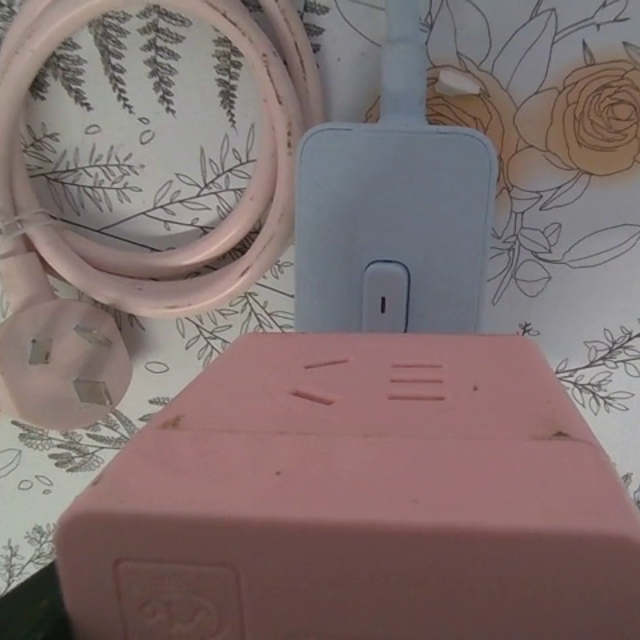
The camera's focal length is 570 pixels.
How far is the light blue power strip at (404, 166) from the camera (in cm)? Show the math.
True size ≈ 4.2 cm
Edges: (299, 165), (496, 167)
Apparent size = √((496 - 299)² + (167 - 165)²) = 197 px
Depth = focal length · true size / apparent size = 570 · 4.2 / 197 = 12.2 cm
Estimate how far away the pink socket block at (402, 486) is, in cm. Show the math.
True size ≈ 5.5 cm
Edges: (90, 486), (622, 486)
Apparent size = 622 - 90 = 532 px
Depth = focal length · true size / apparent size = 570 · 5.5 / 532 = 5.9 cm
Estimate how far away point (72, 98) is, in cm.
16.0
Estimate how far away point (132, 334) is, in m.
0.177
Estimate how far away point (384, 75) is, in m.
0.128
